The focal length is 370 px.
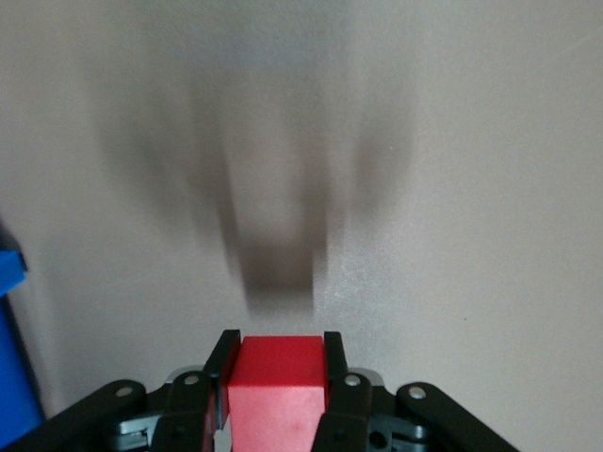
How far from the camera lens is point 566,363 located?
206mm

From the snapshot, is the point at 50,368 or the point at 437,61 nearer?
the point at 437,61

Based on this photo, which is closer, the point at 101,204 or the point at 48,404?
the point at 101,204

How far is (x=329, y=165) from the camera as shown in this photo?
16.5cm

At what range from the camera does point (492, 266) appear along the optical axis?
18.3cm

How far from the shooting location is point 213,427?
0.113 metres

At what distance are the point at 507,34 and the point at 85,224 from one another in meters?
0.206

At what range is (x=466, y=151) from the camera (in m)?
0.161

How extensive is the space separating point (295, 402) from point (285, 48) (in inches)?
5.25

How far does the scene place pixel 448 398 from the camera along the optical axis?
0.351 feet

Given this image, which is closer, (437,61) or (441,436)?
(441,436)

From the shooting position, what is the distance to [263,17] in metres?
0.143

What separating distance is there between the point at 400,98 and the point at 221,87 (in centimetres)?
7.6

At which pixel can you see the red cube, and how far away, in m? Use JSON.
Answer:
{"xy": [275, 384], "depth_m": 0.121}

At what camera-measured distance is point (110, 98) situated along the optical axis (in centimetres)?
15.6

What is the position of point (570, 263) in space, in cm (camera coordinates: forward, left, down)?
(18.0, -13.2, 1.6)

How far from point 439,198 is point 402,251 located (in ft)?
0.103

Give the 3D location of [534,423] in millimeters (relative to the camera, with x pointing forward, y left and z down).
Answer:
(225, -143, 120)
